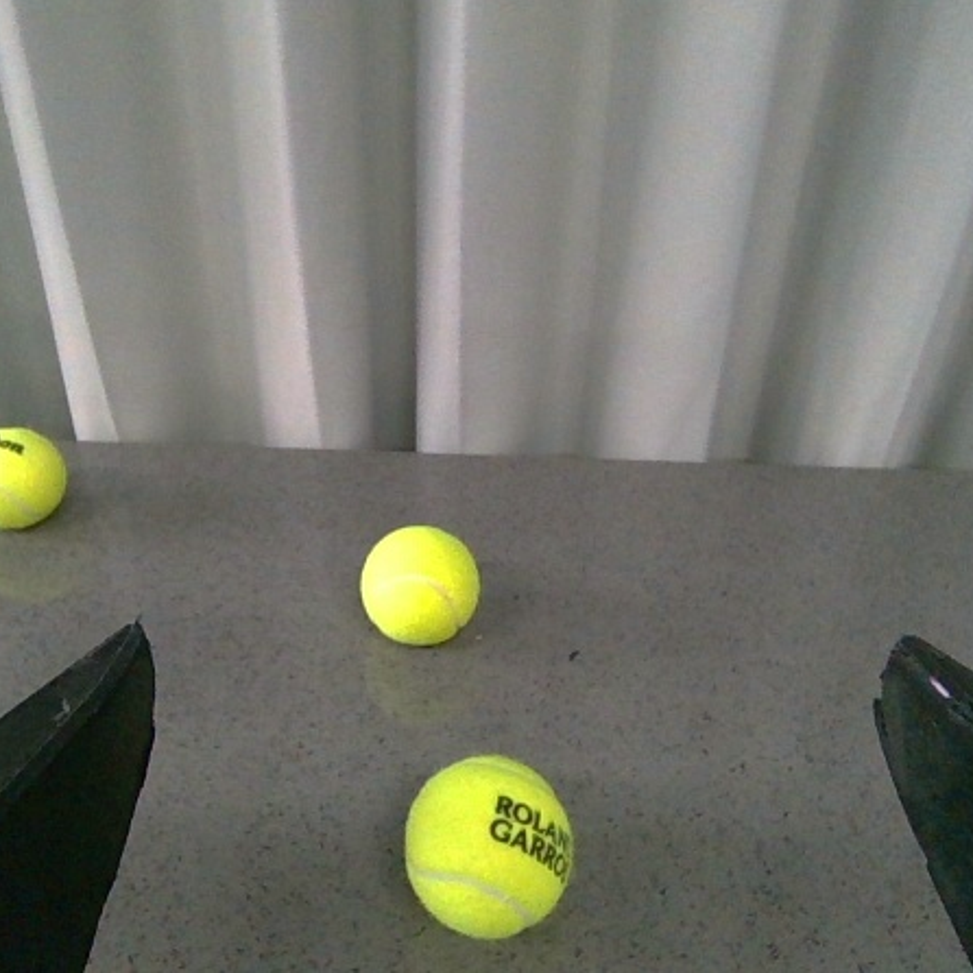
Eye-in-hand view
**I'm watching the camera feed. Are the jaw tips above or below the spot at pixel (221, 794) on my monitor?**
In the picture, the jaw tips are above the spot at pixel (221, 794).

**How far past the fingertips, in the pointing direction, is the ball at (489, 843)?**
Measured along the approach axis, the fingertips are short of the ball at (489, 843) by 0.137m.

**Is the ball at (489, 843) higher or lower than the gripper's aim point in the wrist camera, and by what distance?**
Relative to where the jaws point in the wrist view, the ball at (489, 843) is 0.222m down.

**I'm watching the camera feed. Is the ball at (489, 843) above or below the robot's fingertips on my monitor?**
The ball at (489, 843) appears below the robot's fingertips in the shot.

